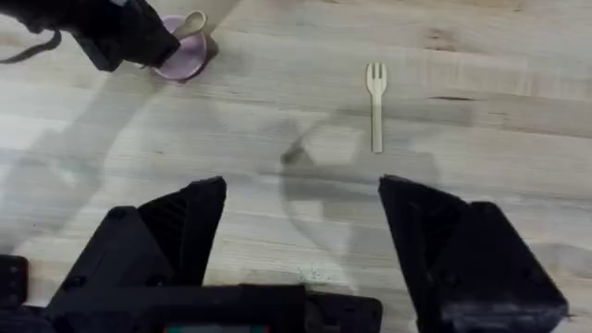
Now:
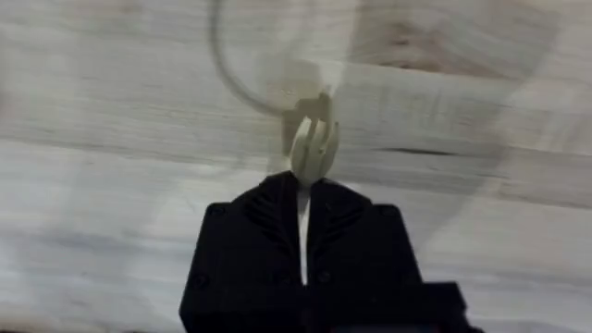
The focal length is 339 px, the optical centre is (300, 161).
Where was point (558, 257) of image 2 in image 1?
[556, 176]
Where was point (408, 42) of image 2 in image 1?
[438, 36]
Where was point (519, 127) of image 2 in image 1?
[504, 81]
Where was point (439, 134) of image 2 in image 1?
[462, 87]
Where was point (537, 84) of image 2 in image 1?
[507, 56]
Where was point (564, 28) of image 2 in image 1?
[511, 27]
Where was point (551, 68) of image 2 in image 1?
[511, 47]
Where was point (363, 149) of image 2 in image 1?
[420, 99]
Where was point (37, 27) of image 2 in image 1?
[250, 35]
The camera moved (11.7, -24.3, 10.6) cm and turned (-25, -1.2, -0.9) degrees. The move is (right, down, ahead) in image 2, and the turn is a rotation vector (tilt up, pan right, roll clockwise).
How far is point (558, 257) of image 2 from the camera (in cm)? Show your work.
Same point in image 1: (556, 176)
Lens distortion: small
Without the rotation = (556, 176) rotated by (25, 1.2, 0.9) degrees = (589, 24)
Disparity in y = 24 - 257 = -233 px
Pixels from centre = 24 - 161 = -137 px
Depth = (focal length · move down - pixels from centre · move ahead) / disparity = (339 · (-24.3) - (-137) · 10.6) / (-233) = (-8237.7 - (-1452.2)) / (-233) = -6785.5 / (-233) = 29.1 cm
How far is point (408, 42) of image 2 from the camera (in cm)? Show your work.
Same point in image 1: (438, 36)
Lens distortion: small
Without the rotation = (438, 36) rotated by (25, 1.2, 0.9) degrees = (498, -180)
Disparity in y = -180 - 42 = -222 px
Pixels from centre = -180 - 161 = -341 px
Depth = (focal length · move down - pixels from centre · move ahead) / disparity = (339 · (-24.3) - (-341) · 10.6) / (-222) = (-8237.7 - (-3614.6)) / (-222) = -4623.1 / (-222) = 20.8 cm
